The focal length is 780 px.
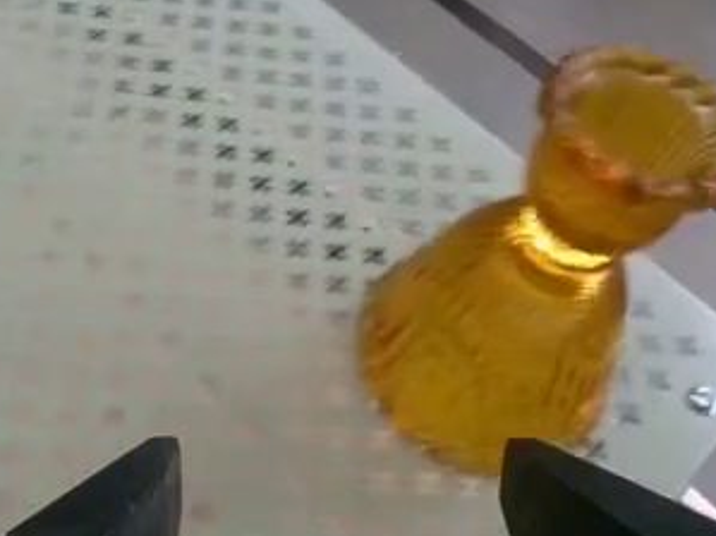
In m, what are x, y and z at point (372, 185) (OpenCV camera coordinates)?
(0.004, -0.025, 0.241)

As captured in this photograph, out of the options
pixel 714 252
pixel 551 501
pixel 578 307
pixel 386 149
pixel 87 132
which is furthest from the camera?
pixel 714 252

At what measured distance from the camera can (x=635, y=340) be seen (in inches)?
8.93

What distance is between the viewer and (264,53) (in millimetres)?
265

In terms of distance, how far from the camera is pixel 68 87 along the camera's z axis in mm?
239

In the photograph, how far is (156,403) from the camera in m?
0.186

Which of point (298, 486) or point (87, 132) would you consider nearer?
point (298, 486)

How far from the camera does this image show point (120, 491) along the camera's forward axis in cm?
8.2

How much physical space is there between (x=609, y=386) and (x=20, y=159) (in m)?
0.173

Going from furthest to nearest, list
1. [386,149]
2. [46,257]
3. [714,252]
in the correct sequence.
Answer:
[714,252]
[386,149]
[46,257]

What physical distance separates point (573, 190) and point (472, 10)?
1846 mm

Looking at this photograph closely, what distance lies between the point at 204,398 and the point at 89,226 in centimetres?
6.1

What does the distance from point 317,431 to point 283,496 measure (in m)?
0.019

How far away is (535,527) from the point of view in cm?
9.5

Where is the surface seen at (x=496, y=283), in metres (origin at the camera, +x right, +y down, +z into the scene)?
(0.031, 0.004, 0.177)

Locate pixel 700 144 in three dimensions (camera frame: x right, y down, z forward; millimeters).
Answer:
(57, -20, 139)

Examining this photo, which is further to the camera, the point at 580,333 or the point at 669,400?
the point at 669,400

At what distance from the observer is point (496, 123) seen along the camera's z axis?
1693 mm

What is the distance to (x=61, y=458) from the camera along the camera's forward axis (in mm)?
172

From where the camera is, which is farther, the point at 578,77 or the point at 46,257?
the point at 46,257

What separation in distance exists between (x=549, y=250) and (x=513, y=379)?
0.108 feet

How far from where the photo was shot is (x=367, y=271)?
8.73 inches

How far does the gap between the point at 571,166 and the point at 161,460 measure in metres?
0.087
